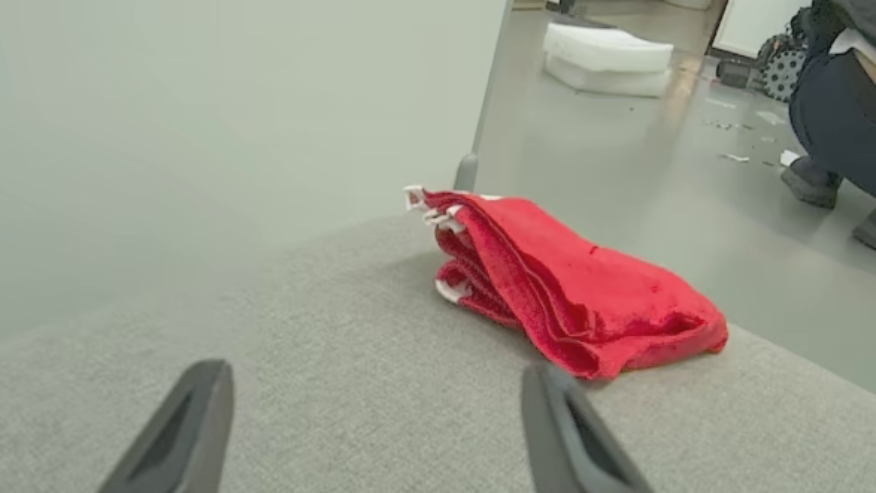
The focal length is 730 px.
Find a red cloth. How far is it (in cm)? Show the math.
Position in the image: (609, 312)
Opposite edges: (436, 229), (687, 356)
Apparent span = √((687 − 436)² + (356 − 229)²) = 281 px
Physical span ≈ 16.5 cm
Depth = focal length × physical span ÷ apparent span = 730 × 16.5 ÷ 281 = 42.9 cm
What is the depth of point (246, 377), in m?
0.352
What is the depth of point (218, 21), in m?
0.680
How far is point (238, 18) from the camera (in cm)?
69.5
